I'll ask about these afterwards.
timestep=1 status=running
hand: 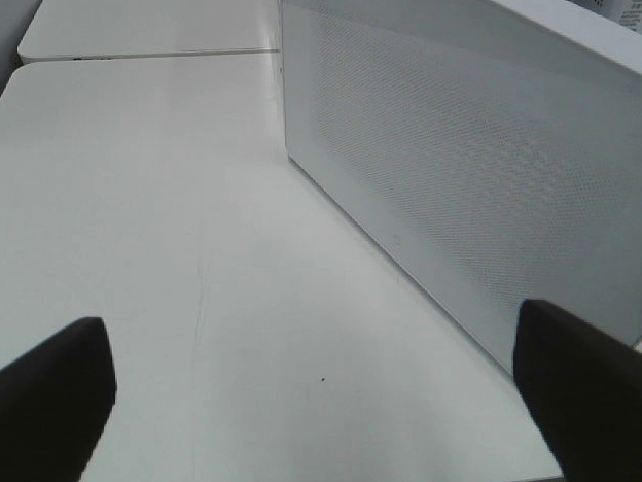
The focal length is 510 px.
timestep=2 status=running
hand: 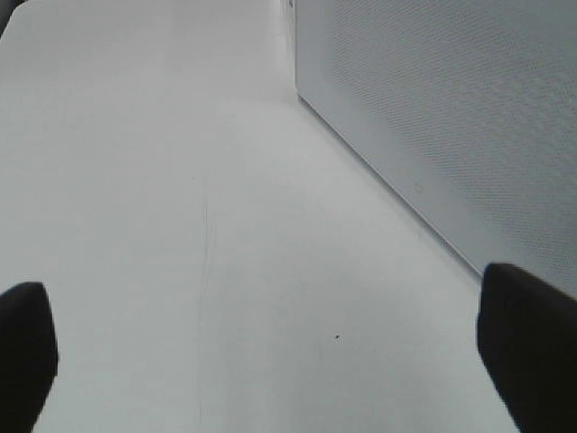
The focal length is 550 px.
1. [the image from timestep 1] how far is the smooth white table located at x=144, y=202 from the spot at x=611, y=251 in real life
About 0.402 metres apart.
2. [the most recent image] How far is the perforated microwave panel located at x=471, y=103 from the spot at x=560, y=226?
Close to 0.088 metres.
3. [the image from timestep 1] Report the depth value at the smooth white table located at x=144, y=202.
About 0.498 metres.
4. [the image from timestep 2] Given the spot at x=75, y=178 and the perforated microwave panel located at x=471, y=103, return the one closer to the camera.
Looks like the perforated microwave panel located at x=471, y=103.
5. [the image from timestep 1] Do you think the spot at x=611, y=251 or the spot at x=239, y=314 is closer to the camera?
The spot at x=611, y=251 is closer.
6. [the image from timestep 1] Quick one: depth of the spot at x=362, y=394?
About 0.377 metres from the camera.
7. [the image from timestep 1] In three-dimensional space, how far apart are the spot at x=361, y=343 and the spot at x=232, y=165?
0.244 metres or so.
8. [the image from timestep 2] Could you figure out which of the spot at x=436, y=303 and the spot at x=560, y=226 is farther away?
The spot at x=436, y=303 is further away.
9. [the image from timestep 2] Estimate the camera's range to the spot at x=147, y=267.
The camera is 0.428 metres from the spot at x=147, y=267.
